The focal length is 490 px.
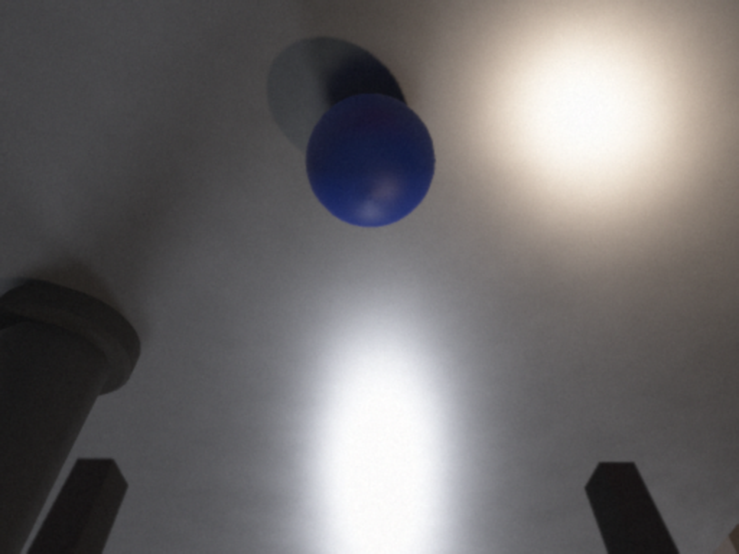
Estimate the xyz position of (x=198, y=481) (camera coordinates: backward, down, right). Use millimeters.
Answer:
(-458, 189, -159)

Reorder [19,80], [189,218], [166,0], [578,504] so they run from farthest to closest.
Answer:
[578,504] → [189,218] → [19,80] → [166,0]

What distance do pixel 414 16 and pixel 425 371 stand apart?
0.23 metres

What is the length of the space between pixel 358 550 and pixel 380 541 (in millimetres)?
36

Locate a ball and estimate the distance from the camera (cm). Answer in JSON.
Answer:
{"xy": [370, 160], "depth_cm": 18.2}

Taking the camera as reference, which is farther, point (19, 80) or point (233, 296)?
point (233, 296)

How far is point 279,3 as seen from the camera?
194 millimetres

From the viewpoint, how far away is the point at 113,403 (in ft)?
1.24

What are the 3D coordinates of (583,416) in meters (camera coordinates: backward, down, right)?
(-0.377, 0.106, 0.164)

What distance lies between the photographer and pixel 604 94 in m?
0.21

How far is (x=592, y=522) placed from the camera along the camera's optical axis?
502 millimetres

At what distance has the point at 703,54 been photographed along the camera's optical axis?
8.01 inches

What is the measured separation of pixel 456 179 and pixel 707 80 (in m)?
0.11

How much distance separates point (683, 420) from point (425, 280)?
9.88 inches

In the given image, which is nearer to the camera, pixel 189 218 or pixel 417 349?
pixel 189 218

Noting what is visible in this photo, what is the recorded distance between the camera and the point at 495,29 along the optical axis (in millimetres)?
199

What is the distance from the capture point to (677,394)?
14.06 inches

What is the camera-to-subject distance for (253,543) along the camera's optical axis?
1.814 ft
